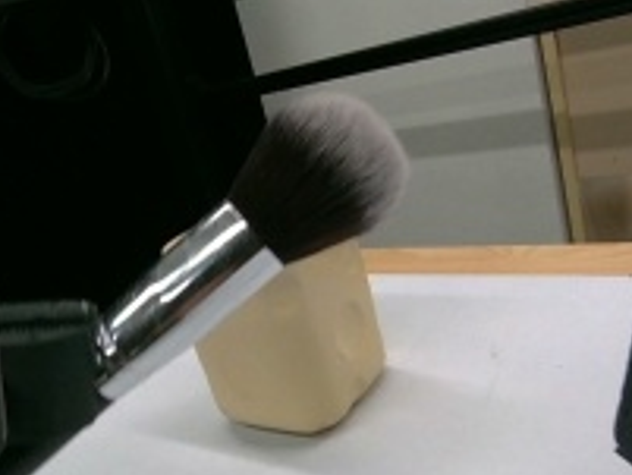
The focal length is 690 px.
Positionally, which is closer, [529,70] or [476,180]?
[529,70]

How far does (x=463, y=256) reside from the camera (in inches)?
22.67

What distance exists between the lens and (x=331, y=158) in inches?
5.61

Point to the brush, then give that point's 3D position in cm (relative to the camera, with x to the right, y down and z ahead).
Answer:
(275, 228), at (-0.9, -0.2, 14.8)

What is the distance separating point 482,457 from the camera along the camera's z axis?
1.015 ft

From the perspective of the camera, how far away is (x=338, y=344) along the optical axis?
349mm

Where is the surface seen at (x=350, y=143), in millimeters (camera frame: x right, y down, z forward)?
(7, -19, 143)

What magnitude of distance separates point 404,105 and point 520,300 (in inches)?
47.80

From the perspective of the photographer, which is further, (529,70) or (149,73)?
(529,70)

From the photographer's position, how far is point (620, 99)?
4.599 feet

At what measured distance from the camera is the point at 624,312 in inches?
15.56

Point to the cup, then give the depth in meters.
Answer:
[297,347], 0.330 meters

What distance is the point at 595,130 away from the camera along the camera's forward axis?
1.452 meters

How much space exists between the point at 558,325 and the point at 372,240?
140.5 centimetres

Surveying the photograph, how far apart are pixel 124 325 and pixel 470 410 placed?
9.37 inches

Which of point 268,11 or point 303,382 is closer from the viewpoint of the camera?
point 303,382

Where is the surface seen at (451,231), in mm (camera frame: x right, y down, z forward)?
(318, -12, 1677)

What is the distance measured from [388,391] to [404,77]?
128.5cm

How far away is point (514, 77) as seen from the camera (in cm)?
145.5
